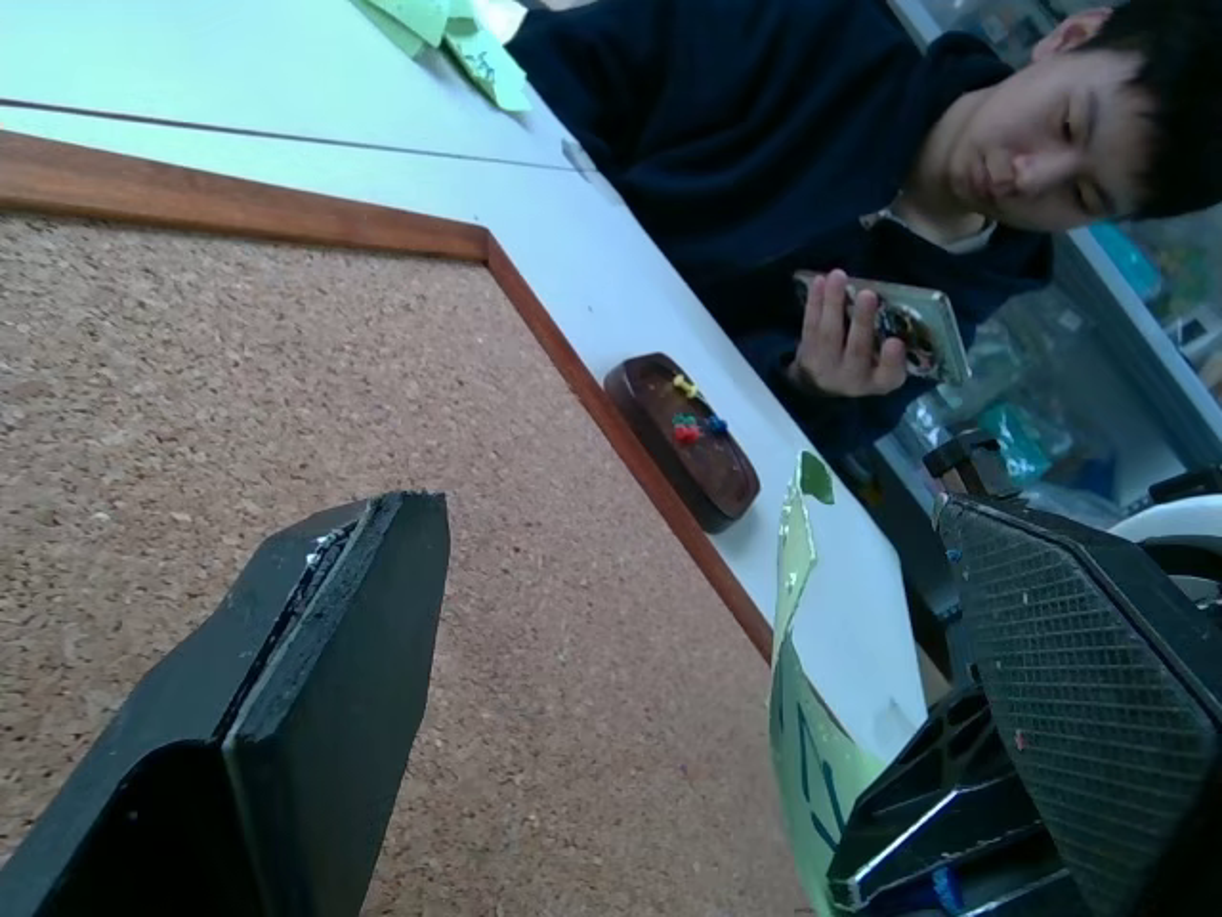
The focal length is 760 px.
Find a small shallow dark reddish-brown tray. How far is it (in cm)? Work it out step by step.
Pixel: (711, 472)
Endpoints: (629, 360), (741, 514)
Size in pixels = √((741 - 629)² + (514 - 360)²) = 190 px
Actual size ≈ 8.8 cm
Depth = focal length · actual size / size in pixels = 760 · 8.8 / 190 = 35.2 cm
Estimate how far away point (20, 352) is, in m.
0.120
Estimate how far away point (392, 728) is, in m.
0.080
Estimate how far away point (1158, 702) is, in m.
0.062
